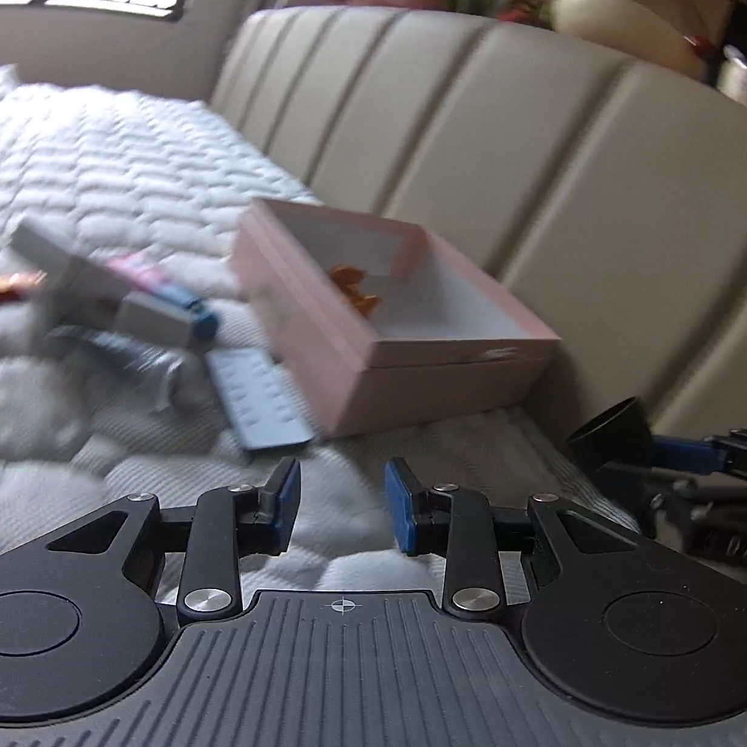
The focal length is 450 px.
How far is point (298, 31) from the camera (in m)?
0.76
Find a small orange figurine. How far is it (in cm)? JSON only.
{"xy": [355, 285], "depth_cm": 37.0}
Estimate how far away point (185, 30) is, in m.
1.59
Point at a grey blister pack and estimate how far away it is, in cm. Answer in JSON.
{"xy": [261, 401], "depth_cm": 25.2}
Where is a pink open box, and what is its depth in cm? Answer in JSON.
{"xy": [401, 346], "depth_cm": 23.5}
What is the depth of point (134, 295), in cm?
25.0
